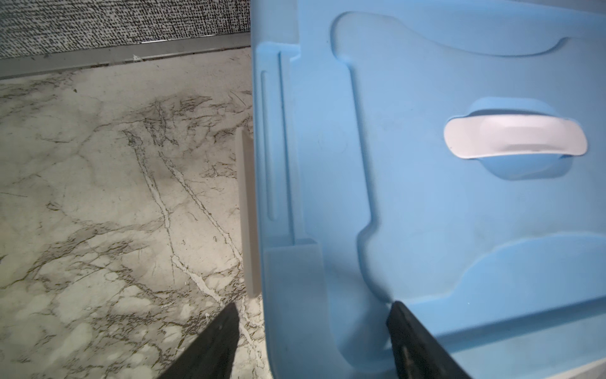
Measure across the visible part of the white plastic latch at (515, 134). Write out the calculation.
True span: about 2.7 cm
Opposite edges: (514, 114), (516, 154)
Span in pixels = sqrt((516 - 514)^2 + (154 - 114)^2) = 40 px
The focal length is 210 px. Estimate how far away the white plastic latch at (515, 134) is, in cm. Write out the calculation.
Distance = focal length * true span / span in pixels = 210 * 2.7 / 40 = 14.2 cm
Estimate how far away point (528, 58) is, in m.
0.158
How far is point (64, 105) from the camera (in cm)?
24.5
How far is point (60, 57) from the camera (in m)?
0.268
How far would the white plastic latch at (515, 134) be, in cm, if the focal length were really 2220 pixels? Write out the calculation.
Distance = focal length * true span / span in pixels = 2220 * 2.7 / 40 = 149.8 cm
